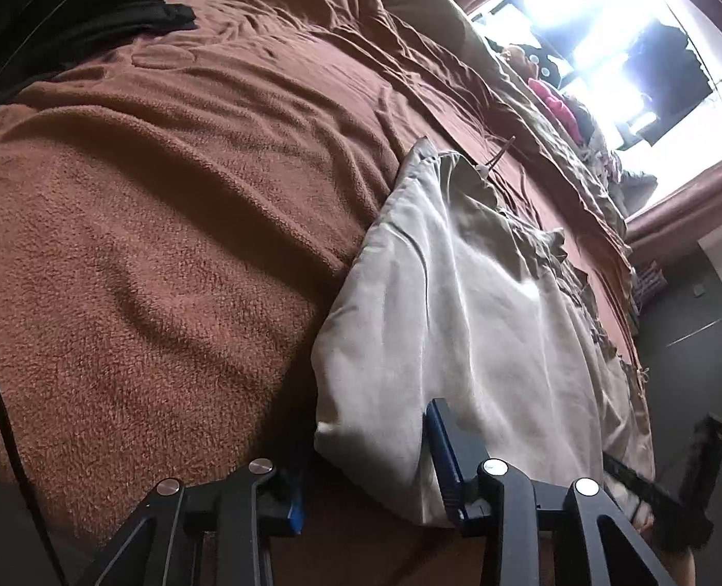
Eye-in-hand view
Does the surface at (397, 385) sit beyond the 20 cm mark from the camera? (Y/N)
N

